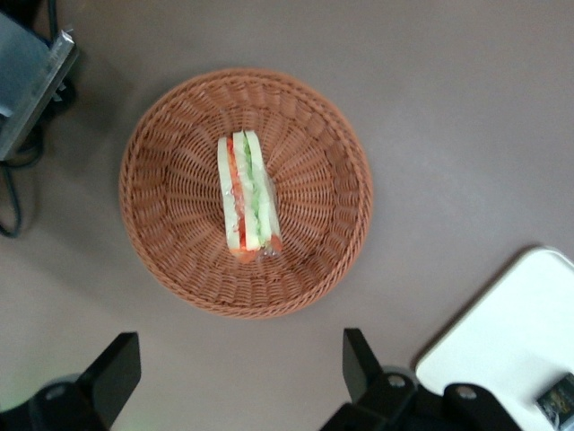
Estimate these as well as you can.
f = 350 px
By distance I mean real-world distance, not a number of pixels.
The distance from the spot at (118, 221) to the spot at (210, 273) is 0.14 m.
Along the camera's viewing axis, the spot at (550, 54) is 0.41 m out.
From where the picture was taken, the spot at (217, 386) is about 0.53 m away.
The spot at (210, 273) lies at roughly 0.46 m from the camera.
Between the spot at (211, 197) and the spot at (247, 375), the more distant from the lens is the spot at (247, 375).
